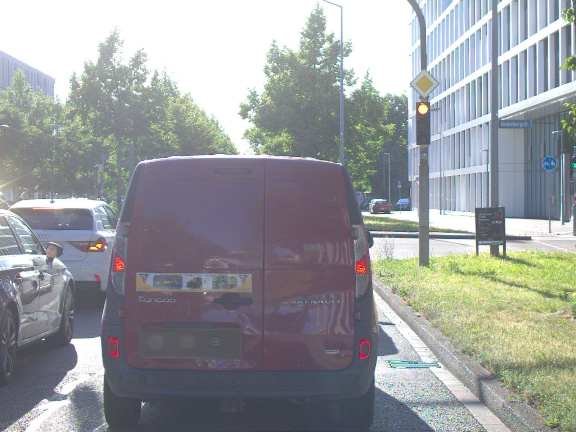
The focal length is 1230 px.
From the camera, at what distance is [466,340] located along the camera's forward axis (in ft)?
39.4

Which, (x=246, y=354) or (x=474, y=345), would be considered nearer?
(x=246, y=354)

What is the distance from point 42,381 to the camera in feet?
33.2

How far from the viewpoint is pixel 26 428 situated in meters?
8.05

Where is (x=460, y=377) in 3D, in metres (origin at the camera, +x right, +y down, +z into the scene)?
(1.52, 1.41, 10.82)

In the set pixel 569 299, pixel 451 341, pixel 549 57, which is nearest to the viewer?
pixel 451 341

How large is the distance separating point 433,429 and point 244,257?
6.23 feet

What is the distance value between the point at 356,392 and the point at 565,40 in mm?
59888

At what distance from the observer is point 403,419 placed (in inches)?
343

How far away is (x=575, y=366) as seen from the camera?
9985 mm

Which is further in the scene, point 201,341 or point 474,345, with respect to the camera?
point 474,345

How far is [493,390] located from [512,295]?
26.6 ft

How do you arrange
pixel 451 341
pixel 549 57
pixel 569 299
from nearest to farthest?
pixel 451 341
pixel 569 299
pixel 549 57

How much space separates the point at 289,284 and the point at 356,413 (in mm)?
1010

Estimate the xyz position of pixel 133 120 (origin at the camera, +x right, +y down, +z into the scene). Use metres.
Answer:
(-8.51, -5.24, 67.94)

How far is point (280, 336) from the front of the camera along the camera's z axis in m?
7.49

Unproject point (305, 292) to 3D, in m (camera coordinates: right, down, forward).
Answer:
(0.11, 0.46, 7.49)

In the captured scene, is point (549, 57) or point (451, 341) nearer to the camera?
point (451, 341)

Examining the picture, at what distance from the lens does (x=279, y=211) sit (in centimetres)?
750

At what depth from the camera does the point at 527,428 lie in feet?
25.9

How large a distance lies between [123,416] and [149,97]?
61.1 meters

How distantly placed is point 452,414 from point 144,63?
200ft

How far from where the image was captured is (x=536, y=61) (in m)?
72.8
